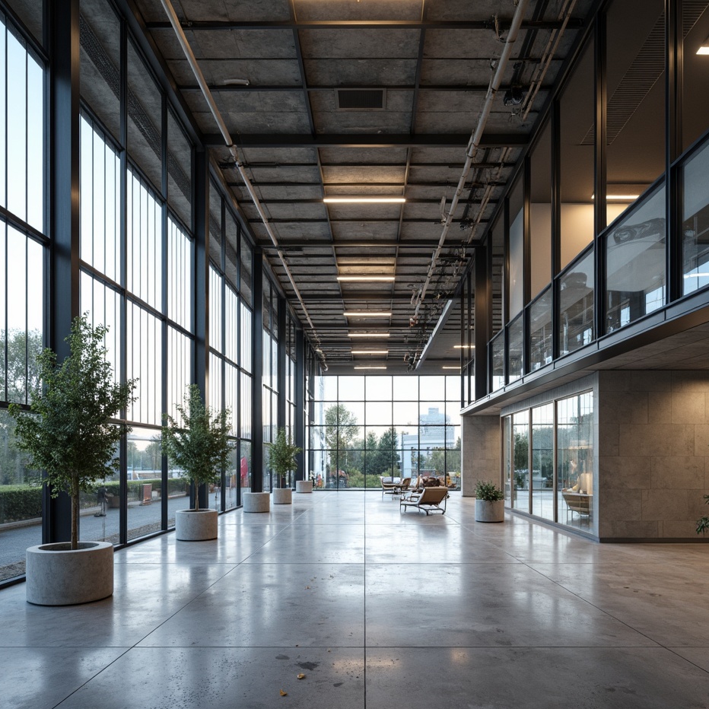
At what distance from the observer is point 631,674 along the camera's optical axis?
5899 millimetres

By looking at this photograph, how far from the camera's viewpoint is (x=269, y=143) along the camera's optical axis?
16.7m

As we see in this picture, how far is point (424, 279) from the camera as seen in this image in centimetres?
2977

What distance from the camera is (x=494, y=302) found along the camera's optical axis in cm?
3363

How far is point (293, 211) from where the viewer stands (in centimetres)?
2188

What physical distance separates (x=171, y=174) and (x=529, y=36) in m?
8.64

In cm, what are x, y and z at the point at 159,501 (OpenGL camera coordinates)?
(-415, -313, -1607)

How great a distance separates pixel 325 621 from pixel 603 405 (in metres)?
8.96

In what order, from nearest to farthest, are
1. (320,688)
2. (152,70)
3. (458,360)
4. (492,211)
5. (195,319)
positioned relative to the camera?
(320,688) → (152,70) → (195,319) → (492,211) → (458,360)

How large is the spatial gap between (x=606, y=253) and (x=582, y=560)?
16.4 ft

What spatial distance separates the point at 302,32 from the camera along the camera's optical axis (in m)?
12.7

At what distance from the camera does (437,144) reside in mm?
16689

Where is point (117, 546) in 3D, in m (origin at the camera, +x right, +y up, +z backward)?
(-4.24, -3.44, -13.57)

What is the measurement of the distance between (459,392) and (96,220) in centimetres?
3998

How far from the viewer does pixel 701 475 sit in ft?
48.5

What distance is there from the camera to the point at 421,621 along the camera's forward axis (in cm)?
777

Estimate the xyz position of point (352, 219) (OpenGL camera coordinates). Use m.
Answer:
(-0.06, 4.06, -22.49)

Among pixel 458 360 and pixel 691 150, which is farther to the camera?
pixel 458 360

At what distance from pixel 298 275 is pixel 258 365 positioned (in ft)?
14.7

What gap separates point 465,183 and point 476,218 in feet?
4.42

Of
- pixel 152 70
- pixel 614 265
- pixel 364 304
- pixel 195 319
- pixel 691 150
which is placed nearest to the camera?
pixel 691 150

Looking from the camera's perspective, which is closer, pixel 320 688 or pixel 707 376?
pixel 320 688

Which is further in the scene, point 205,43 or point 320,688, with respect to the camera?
point 205,43
